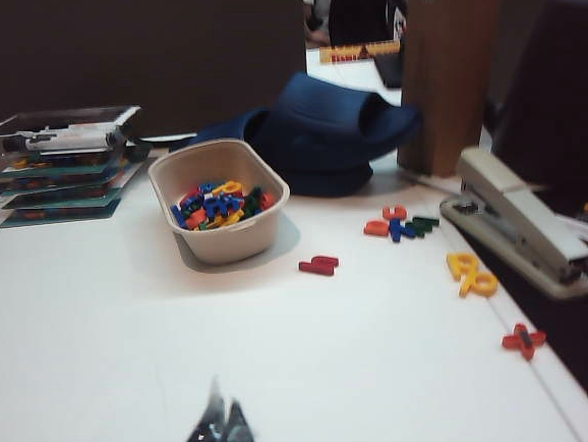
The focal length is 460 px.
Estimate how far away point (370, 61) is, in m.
1.083
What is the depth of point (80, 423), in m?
0.287
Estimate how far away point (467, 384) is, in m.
0.286
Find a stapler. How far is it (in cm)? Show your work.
Pixel: (496, 208)
Opposite edges: (499, 256), (541, 202)
Apparent span = √((541 − 499)² + (256 − 202)²) = 68 px
Physical span ≈ 5.3 cm
Distance from the camera = focal length × physical span ÷ apparent span = 460 × 5.3 ÷ 68 = 35.9 cm
